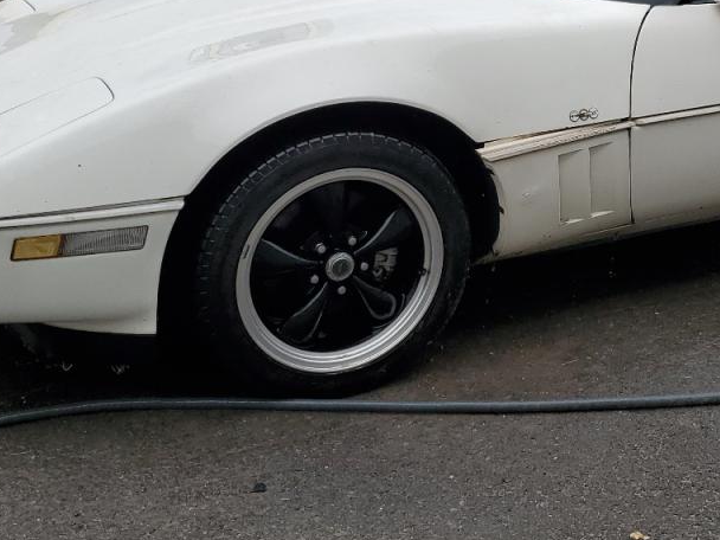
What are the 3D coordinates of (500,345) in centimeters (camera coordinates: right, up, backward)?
(41, -22, -371)

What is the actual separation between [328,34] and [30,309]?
3.25 ft

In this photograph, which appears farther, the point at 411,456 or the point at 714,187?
the point at 714,187

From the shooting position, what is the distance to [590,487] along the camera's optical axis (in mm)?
2975

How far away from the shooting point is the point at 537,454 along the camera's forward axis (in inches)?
123

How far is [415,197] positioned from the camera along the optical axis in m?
3.32

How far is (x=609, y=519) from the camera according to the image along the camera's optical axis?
9.36ft

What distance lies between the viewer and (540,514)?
289 centimetres

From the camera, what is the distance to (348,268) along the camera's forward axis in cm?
332

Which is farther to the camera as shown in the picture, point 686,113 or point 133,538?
point 686,113

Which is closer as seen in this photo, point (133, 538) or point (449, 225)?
point (133, 538)

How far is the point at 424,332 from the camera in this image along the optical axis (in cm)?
345

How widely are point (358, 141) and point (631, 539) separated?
3.81ft

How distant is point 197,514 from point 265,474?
204mm

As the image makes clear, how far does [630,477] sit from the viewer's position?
9.86 ft

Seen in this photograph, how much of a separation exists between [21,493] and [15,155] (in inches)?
29.8

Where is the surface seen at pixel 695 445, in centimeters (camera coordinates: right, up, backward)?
(83, -44, -314)

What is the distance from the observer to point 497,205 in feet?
11.4

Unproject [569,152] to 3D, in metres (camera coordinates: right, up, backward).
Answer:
(0.58, 0.32, -3.48)

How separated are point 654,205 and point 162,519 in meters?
1.64
